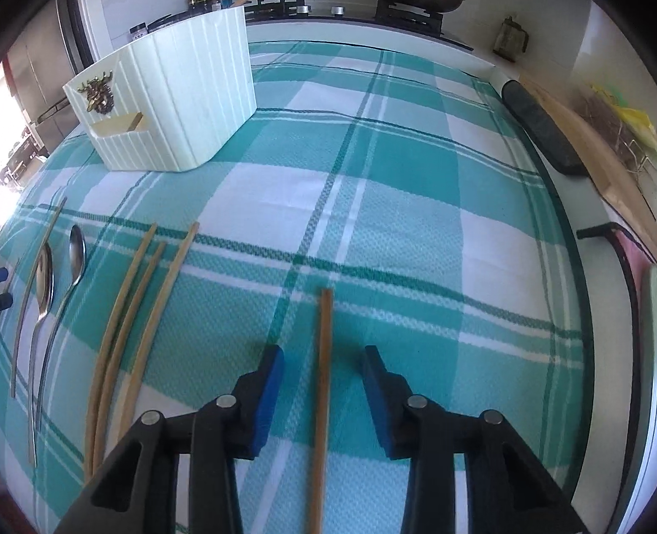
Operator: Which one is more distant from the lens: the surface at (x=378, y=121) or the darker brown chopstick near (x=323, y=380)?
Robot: the surface at (x=378, y=121)
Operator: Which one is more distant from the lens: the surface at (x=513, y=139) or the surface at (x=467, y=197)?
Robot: the surface at (x=513, y=139)
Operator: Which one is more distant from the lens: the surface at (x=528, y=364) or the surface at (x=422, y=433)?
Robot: the surface at (x=528, y=364)
